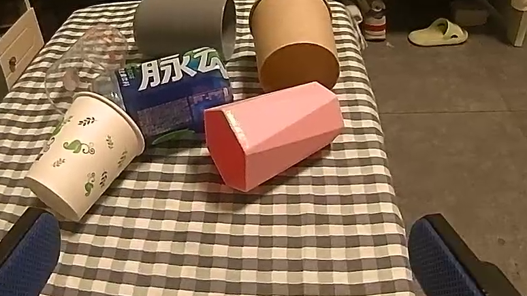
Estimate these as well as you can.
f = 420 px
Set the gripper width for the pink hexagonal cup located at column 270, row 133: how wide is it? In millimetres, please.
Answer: 58 millimetres
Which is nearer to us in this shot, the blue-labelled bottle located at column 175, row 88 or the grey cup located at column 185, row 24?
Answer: the blue-labelled bottle
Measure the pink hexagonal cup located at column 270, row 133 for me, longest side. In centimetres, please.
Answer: 10.8 centimetres
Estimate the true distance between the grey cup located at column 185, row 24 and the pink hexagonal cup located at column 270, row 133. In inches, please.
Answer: 7.3 inches
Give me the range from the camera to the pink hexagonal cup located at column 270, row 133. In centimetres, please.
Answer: 28.9 centimetres
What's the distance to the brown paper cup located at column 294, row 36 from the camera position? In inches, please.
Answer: 14.2 inches
